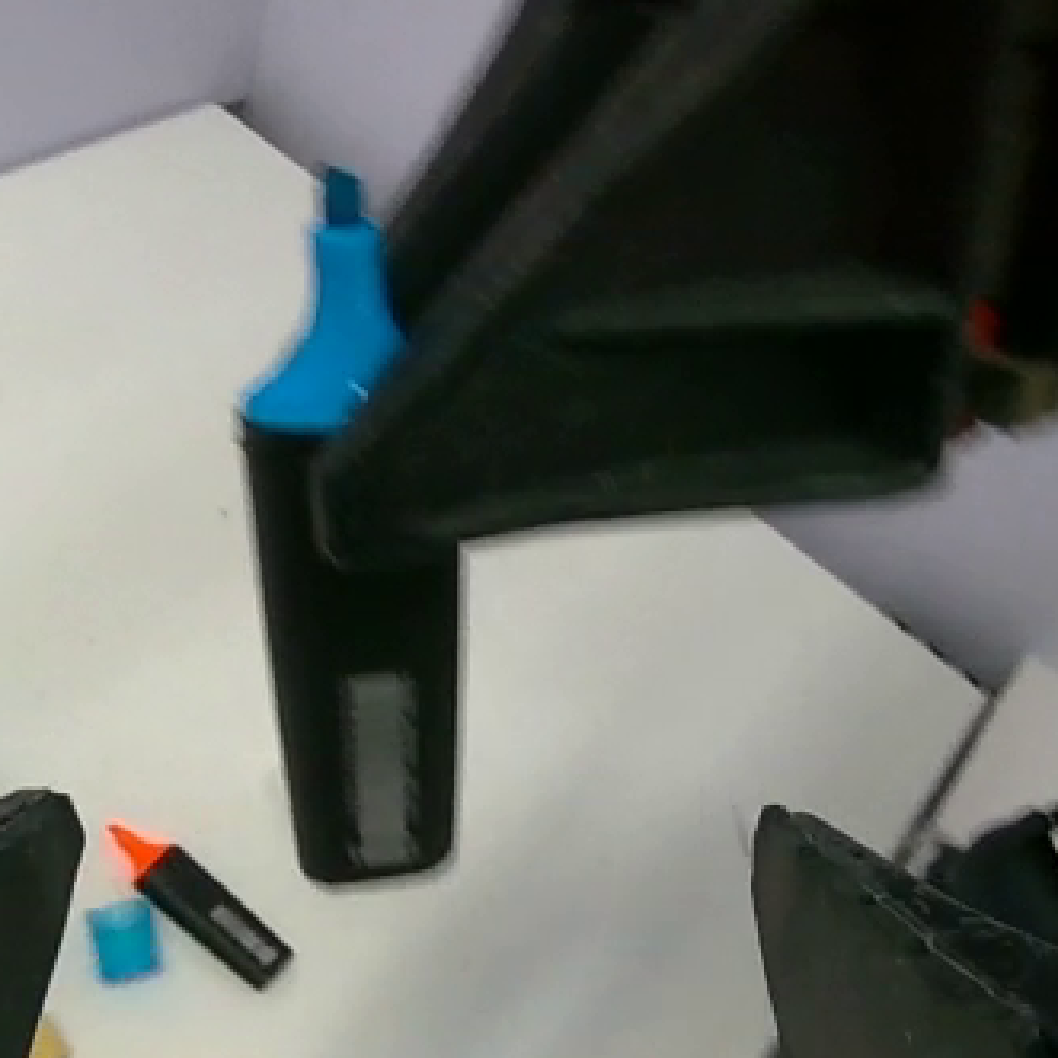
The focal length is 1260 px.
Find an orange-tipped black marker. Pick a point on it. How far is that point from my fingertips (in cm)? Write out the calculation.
Where the fingertips would meet: pixel (406, 829), depth ≈ 14.9 cm
Orange-tipped black marker: pixel (171, 877), depth ≈ 54.9 cm
Ahead = object depth − fingertip depth = 54.9 − 14.9 = 40.0 cm
Right of the fingertips ≈ -11.9 cm
Down from the fingertips ≈ 6.6 cm
Total distance = √(ahead² + right² + down²) = √(40.0² + (-11.9)² + 6.6²) = 42.3 cm
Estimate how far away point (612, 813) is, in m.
0.662
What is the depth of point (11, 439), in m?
0.684
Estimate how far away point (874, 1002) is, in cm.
10.5
